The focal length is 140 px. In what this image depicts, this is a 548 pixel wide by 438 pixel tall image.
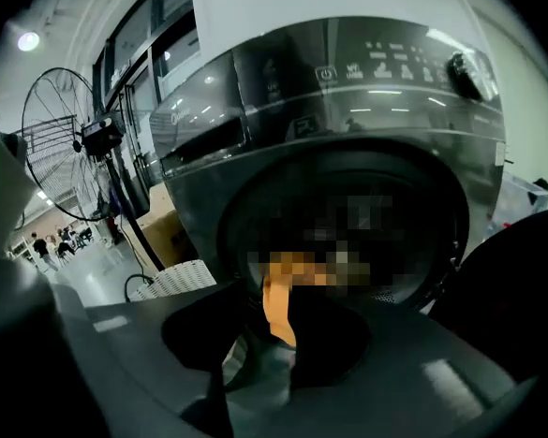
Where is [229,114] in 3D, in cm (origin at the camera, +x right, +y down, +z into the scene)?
(-4.6, -11.0, 12.5)

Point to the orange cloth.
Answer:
(278,304)

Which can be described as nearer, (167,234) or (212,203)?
(212,203)

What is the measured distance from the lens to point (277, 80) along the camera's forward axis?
0.097m

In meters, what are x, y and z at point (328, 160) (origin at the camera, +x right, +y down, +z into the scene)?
(0.050, -0.054, 0.121)

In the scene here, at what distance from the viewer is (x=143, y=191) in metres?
1.742

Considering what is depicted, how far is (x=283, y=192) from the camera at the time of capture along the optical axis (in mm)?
153

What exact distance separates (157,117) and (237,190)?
18.8cm

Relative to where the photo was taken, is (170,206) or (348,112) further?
(170,206)

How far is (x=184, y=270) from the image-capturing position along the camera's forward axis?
1.593 feet

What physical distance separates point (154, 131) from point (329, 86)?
0.267 m

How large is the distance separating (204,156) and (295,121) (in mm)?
119

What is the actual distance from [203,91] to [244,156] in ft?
0.322

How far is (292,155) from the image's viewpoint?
0.128 metres

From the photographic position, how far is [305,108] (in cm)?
10.3

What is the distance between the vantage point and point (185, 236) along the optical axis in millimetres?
1027

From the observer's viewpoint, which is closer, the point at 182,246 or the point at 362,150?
the point at 362,150

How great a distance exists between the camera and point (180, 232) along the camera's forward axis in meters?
0.978
